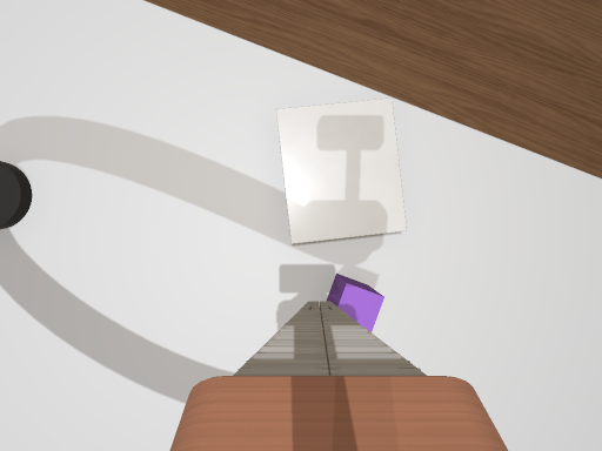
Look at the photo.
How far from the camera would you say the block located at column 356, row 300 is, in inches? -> 13.5
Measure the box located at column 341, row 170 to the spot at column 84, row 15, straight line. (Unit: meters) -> 0.400
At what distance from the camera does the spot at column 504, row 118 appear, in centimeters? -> 124.0
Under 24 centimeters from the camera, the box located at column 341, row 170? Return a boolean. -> False
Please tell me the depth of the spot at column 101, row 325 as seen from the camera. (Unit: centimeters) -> 40.4
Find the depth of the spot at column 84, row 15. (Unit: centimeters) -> 40.6
